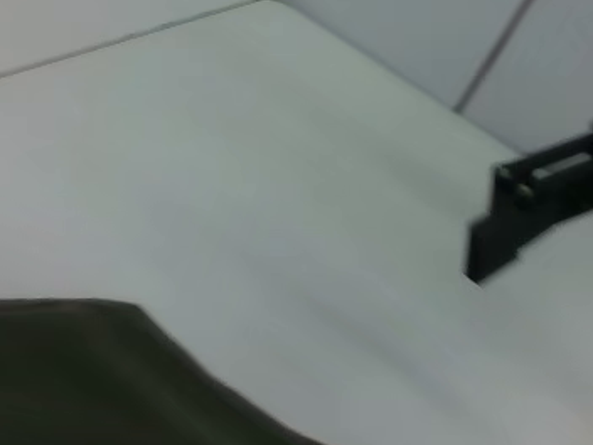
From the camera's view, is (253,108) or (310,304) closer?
(310,304)

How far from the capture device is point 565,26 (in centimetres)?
78.2

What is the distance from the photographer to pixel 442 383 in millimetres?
519

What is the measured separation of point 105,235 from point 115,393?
0.349 ft

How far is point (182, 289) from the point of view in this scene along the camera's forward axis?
1.575 ft

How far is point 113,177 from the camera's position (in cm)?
52.5

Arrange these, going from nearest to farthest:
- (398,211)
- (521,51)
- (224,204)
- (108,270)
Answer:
1. (108,270)
2. (224,204)
3. (398,211)
4. (521,51)

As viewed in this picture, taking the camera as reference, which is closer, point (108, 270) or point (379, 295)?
point (108, 270)

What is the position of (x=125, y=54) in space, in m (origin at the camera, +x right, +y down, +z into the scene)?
(-0.108, -0.106, 0.642)

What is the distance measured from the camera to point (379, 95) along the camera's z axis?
79.1cm

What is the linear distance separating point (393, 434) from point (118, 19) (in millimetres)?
353

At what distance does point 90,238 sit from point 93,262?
0.02 metres

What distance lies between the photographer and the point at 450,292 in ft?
1.96

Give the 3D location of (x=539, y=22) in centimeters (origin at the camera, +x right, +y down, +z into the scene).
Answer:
(18.6, -15.3, 78.9)

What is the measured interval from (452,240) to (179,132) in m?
0.19

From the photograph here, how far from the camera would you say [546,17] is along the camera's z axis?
0.79m

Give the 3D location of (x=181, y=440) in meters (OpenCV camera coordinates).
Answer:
(-0.044, 0.083, 0.396)

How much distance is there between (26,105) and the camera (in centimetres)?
54.0

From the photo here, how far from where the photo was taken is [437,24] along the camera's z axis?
823mm

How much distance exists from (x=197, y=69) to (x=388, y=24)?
0.22 m

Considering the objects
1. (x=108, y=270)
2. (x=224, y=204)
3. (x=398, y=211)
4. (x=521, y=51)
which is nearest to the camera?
(x=108, y=270)

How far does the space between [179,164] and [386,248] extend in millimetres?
131

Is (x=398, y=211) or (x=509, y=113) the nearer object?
(x=398, y=211)
